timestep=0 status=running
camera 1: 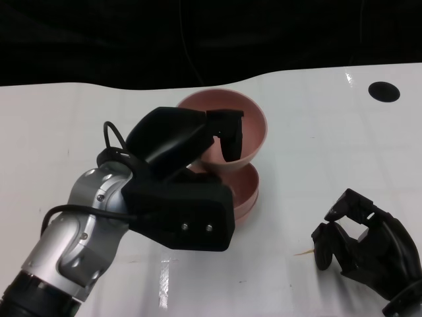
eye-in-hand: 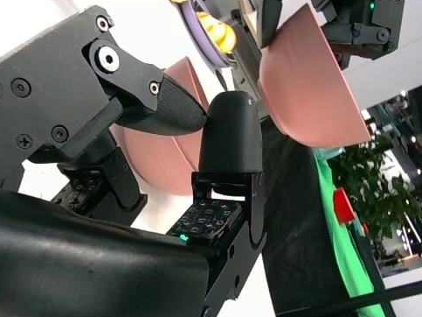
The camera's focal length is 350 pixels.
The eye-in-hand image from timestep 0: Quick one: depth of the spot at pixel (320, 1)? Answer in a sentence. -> The range from the camera to the spot at pixel (320, 1) is 31.1 cm.
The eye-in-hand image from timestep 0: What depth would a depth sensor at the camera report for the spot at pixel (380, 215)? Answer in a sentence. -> The picture puts the spot at pixel (380, 215) at a depth of 326.2 cm.
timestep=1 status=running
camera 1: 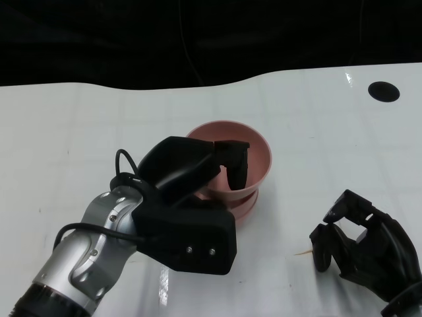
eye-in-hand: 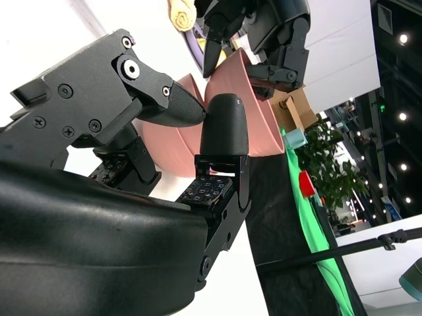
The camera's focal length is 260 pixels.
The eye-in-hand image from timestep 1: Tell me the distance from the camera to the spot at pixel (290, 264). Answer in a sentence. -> Along the camera's viewing axis, the spot at pixel (290, 264) is 78.7 cm out.
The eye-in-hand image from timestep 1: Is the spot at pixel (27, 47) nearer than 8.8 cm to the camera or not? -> no
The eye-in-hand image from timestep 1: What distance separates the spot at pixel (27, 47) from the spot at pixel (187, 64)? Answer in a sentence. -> The distance from the spot at pixel (27, 47) to the spot at pixel (187, 64) is 47.2 cm.
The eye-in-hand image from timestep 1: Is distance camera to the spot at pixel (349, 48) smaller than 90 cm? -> no
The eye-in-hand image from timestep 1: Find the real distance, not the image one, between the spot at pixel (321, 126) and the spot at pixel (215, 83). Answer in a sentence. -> The Euclidean distance from the spot at pixel (321, 126) to the spot at pixel (215, 83) measures 362.5 cm.
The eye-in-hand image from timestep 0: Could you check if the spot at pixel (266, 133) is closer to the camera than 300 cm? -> yes
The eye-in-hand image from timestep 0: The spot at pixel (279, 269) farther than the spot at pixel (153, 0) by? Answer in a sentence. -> The extra depth of the spot at pixel (279, 269) over the spot at pixel (153, 0) is 27.7 cm.
